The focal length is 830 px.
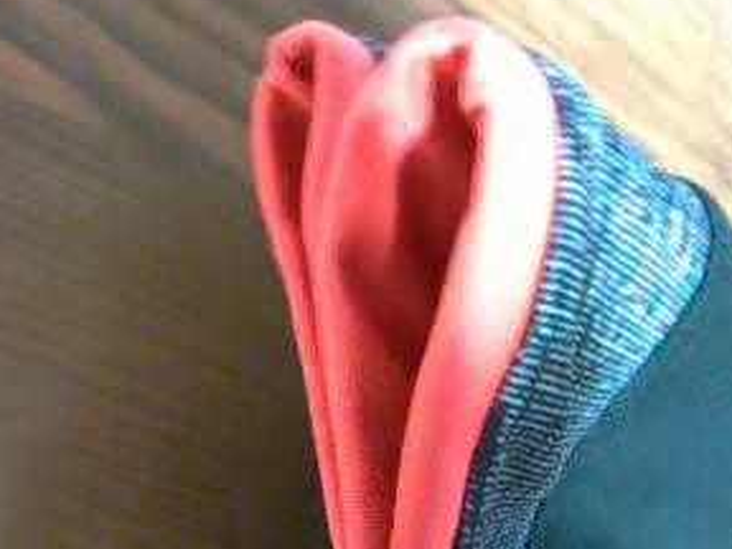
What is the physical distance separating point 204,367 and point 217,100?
0.055m

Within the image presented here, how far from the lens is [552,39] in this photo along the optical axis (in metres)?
0.214

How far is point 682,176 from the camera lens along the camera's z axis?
23.0 centimetres

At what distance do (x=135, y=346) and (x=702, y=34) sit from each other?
18.2 cm

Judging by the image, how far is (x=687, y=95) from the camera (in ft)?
0.771

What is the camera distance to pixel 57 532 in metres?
0.153

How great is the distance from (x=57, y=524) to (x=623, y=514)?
13.8cm

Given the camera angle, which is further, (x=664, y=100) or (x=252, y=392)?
(x=664, y=100)

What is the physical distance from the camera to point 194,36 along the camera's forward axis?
17.2 cm

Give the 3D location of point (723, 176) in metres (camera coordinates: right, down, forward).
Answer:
(0.104, -0.028, 0.240)

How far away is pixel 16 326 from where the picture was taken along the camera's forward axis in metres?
0.153

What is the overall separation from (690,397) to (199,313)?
133 millimetres

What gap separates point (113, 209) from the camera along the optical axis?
0.533ft

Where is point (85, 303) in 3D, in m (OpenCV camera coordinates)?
(-0.053, 0.006, 0.159)

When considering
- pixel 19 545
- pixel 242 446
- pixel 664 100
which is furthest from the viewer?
pixel 664 100

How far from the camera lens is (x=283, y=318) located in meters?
0.176

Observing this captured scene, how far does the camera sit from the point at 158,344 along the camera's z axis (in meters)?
0.164

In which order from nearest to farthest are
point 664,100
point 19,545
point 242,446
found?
point 19,545 < point 242,446 < point 664,100

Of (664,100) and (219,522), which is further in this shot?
(664,100)

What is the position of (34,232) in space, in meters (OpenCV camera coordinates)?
(-0.061, -0.007, 0.156)

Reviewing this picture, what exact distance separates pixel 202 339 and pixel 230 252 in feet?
0.061

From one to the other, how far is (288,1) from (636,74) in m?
0.101
